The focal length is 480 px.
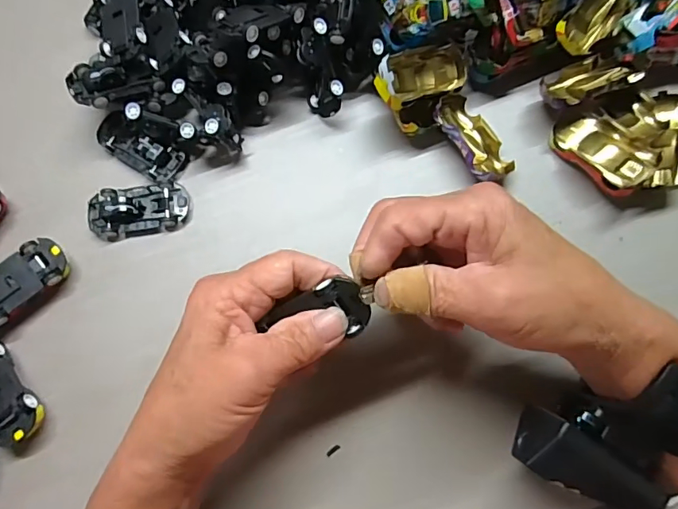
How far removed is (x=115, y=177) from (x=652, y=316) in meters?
0.316

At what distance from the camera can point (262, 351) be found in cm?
20.8

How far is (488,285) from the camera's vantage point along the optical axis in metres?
0.198

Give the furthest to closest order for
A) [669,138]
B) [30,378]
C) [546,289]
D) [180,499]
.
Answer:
1. [669,138]
2. [30,378]
3. [180,499]
4. [546,289]

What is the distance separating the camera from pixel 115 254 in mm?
307

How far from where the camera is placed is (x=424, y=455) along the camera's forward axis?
277 millimetres

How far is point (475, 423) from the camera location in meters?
0.279

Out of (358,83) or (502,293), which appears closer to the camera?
(502,293)

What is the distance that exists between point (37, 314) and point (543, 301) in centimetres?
29.3

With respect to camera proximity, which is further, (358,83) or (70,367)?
(358,83)

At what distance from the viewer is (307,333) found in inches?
8.76

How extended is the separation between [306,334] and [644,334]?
5.66 inches

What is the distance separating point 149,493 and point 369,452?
0.124 metres

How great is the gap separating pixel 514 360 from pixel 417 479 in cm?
8.8

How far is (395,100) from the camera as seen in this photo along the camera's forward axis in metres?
0.294

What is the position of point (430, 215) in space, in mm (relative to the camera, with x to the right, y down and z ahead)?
(40, -17, 210)

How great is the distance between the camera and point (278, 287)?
0.758 ft

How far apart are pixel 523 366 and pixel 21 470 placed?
29.9 cm

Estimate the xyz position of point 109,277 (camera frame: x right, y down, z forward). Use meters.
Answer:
(-0.148, 0.015, 0.304)

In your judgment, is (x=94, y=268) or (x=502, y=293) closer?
(x=502, y=293)

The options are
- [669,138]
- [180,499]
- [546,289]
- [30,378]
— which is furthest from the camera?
[669,138]

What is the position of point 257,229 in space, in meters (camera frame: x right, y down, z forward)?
(-0.054, -0.017, 0.316)

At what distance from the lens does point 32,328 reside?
298mm
